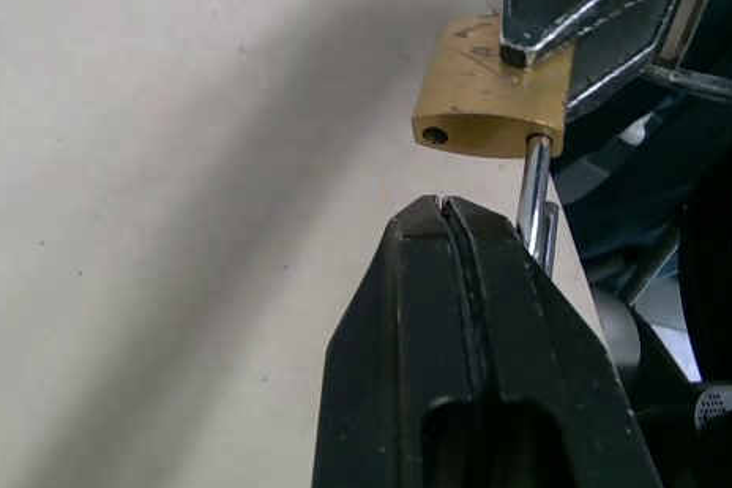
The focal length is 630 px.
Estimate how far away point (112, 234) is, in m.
0.191
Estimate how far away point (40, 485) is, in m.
0.148
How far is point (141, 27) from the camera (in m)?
0.245
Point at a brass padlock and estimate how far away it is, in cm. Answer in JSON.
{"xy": [481, 106], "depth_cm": 9.3}
